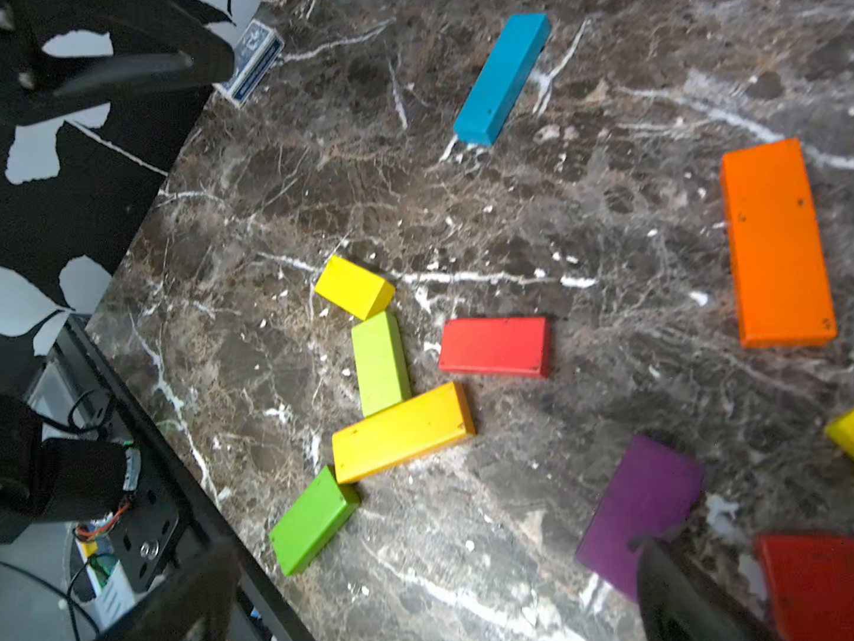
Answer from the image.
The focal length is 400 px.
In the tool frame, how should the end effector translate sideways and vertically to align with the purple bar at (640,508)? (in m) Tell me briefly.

Move 0.089 m right and 0.050 m down.

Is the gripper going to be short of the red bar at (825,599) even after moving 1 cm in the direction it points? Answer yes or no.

yes

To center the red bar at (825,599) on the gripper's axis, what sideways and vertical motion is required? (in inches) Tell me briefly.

Shift 5.4 in right and 2.0 in down.

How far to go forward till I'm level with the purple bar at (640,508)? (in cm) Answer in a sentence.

The forward offset of the purple bar at (640,508) from the gripper's fingertips along the approach axis is 5.8 cm.

